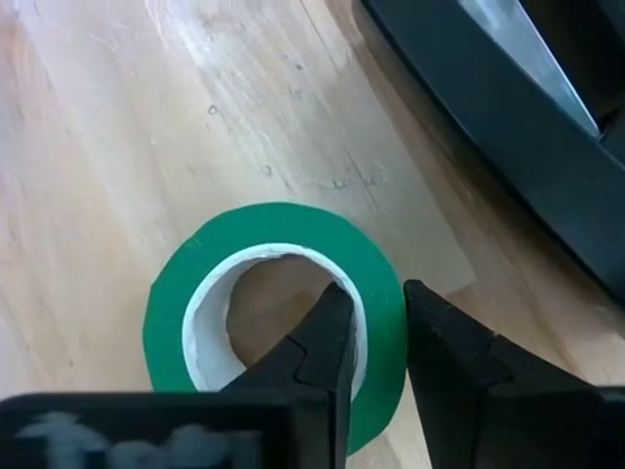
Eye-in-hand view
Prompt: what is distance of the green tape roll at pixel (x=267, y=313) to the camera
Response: It's 5.0 in away.

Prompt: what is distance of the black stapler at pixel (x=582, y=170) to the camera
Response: It's 3.5 in away.

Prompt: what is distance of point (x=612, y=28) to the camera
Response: It's 3.3 in away.

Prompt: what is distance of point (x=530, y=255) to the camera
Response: It's 4.5 in away.

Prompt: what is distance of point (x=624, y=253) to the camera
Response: It's 3.5 in away.

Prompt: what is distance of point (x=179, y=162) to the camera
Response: It's 5.3 in away.

